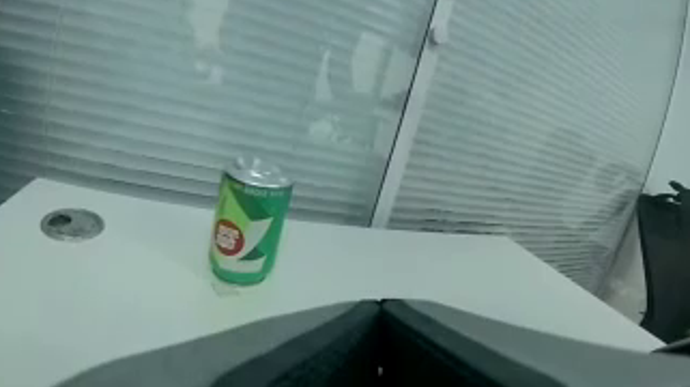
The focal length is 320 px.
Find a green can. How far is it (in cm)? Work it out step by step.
Pixel: (256, 192)
Opposite edges: (216, 214), (282, 227)
Span in pixels = sqrt((282 - 216)^2 + (227 - 214)^2) = 67 px
Real span ≈ 5.8 cm
Distance = focal length * real span / span in pixels = 320 * 5.8 / 67 = 27.7 cm
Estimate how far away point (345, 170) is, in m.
0.528
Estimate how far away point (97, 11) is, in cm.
32.5
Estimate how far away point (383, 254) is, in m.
0.433
